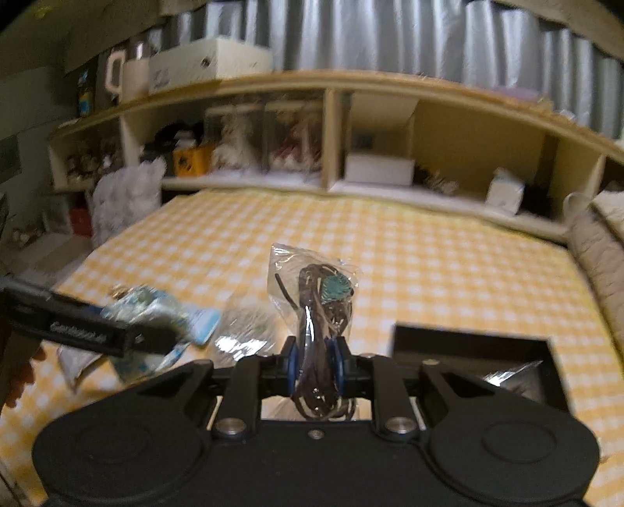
Distance from the spot at (363,82) to the black box at (467,339)? Tell me briefly.
Answer: I'd say 53.5 cm.
Find the distance between the spot at (74,228) and the camera. Tell me briefly.
Answer: Depth: 109.1 cm.
What is the depth value of the black box at (467,339)? Tell me briefly.
Answer: It's 28.3 cm away.
Which is nearer to the camera, would you say: the spot at (468,281) or the spot at (337,51)? Tell me briefly.
Answer: Going with the spot at (468,281).
i need the depth for the spot at (503,121)
Tell me briefly.
Answer: 65.5 cm.
How far back from the lens is the spot at (305,290)? Tell me briefly.
Answer: The spot at (305,290) sits about 13.8 cm away.
the depth at the spot at (218,217)? Tell me briefly.
Answer: I'd say 60.2 cm.
I want to know how far the spot at (363,82) is from the camera. Tell me briefly.
Answer: That's 51.8 cm.
